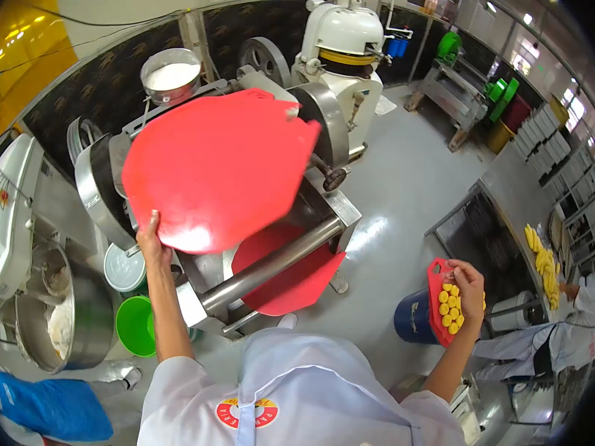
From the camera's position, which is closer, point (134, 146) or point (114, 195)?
point (134, 146)

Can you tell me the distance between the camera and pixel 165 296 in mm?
383

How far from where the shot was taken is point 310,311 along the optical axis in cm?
128.4

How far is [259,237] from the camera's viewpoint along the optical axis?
1.09 metres

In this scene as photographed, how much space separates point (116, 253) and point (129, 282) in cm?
19.2

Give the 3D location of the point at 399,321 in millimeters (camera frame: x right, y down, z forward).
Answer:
(666, 630, 1264)

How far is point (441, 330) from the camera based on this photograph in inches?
34.22

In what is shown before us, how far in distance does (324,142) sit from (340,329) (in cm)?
91.8

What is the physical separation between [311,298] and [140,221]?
74.1cm

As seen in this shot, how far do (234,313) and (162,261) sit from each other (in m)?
0.66

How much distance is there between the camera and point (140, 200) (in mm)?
417

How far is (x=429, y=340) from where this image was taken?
1.10 metres

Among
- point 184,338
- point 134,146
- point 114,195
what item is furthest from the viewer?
point 114,195

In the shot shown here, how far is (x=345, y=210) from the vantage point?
32.47 inches

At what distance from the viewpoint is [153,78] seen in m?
0.64

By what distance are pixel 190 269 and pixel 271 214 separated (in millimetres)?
743

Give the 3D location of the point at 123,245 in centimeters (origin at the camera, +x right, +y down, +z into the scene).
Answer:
(-58.2, 7.9, 60.2)

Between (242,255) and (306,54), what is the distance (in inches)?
46.07

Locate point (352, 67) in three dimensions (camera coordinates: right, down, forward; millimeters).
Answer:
(359, -942, 1133)

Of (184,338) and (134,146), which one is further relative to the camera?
(134,146)

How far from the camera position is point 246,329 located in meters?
1.33

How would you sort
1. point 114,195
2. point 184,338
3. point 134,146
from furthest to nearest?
point 114,195 → point 134,146 → point 184,338
